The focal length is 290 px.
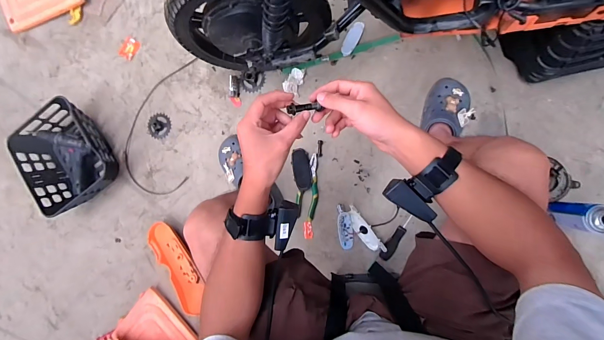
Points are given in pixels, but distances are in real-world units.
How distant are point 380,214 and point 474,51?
53.0 centimetres

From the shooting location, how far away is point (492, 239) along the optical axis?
0.357 meters

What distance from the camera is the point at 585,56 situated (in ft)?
2.220

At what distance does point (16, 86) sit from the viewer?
3.605 feet

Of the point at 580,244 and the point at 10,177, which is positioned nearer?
the point at 580,244

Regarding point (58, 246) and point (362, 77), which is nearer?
point (362, 77)

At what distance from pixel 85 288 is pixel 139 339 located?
28.4 cm

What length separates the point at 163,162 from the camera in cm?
98.6

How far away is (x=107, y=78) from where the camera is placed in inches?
40.49

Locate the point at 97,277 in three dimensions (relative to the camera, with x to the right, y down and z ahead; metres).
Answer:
(-0.706, 0.370, 1.019)

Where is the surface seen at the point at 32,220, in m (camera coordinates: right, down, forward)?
(-0.949, 0.179, 1.039)

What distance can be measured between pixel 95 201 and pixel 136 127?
0.970 feet

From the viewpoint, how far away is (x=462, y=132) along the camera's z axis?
83.0cm

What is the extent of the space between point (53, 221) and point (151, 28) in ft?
2.485

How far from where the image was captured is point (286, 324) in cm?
46.0

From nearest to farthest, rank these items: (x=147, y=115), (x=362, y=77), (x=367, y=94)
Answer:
1. (x=367, y=94)
2. (x=362, y=77)
3. (x=147, y=115)

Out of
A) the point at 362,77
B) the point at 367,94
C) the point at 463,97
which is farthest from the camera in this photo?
the point at 362,77

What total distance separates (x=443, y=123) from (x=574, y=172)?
389mm

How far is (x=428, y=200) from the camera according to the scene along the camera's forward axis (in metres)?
0.386

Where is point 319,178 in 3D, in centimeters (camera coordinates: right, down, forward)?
(5.3, 2.7, 89.3)

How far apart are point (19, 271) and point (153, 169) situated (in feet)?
2.048

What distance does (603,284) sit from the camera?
0.798 m

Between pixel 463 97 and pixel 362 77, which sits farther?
pixel 362 77
